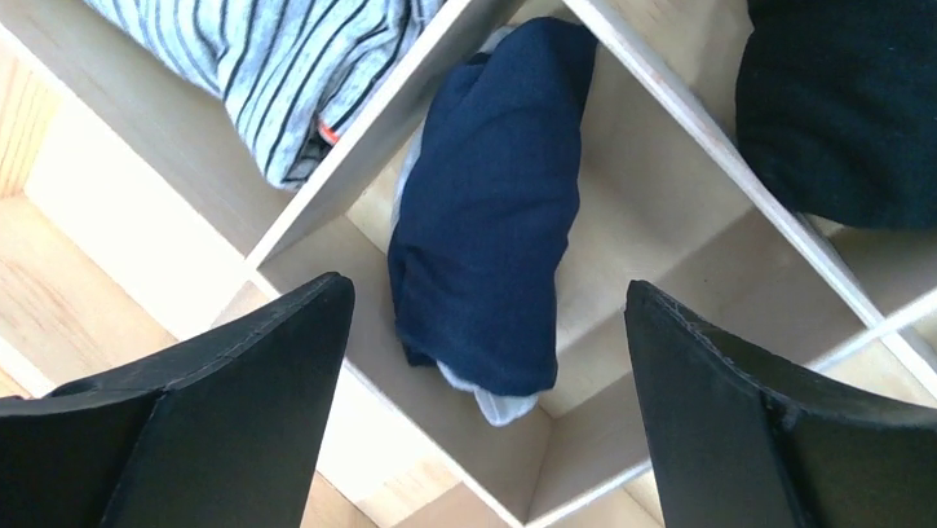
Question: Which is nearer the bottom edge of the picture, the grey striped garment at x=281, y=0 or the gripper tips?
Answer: The gripper tips

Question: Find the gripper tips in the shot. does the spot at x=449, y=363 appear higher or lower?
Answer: Lower

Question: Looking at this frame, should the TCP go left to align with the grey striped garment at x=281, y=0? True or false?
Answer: True

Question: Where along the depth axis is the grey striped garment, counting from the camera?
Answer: 5.0 inches

